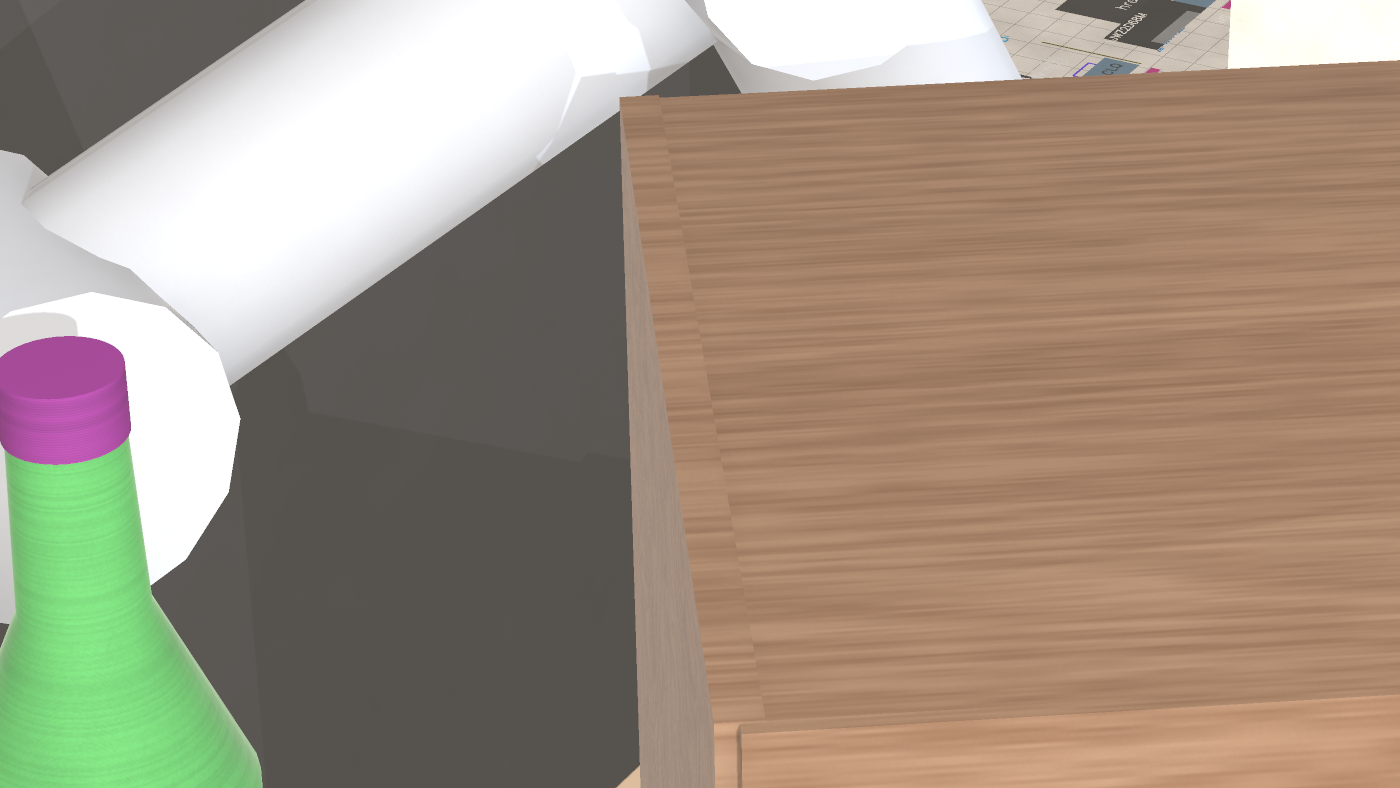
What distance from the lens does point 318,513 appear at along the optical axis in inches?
60.10

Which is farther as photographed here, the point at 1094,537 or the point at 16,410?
the point at 16,410

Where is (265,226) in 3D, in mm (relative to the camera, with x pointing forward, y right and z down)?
(1039, -110, -42)

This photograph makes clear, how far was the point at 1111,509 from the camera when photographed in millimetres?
839

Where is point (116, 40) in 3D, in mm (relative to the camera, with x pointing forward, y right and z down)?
(1349, -192, -116)

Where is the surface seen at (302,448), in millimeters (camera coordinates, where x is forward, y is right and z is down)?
(1506, -146, 20)

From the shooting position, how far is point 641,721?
1087 millimetres

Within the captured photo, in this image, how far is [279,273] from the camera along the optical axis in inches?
41.10

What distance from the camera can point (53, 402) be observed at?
3.029 feet

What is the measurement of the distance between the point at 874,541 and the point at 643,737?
26.3cm

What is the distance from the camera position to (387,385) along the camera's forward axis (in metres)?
1.547

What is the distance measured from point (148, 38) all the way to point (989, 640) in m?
0.638

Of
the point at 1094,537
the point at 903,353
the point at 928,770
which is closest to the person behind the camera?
the point at 928,770

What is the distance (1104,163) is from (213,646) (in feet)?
1.947

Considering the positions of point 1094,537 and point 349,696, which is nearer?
point 1094,537

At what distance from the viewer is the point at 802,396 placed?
0.882 m

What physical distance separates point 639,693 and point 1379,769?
0.338 metres

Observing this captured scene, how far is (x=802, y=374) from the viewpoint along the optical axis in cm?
89.1

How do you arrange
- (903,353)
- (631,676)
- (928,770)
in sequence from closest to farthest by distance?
(928,770) → (903,353) → (631,676)

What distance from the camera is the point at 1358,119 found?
998mm

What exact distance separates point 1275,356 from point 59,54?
553mm

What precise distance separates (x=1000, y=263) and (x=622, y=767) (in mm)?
883

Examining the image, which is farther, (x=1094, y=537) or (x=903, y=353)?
(x=903, y=353)
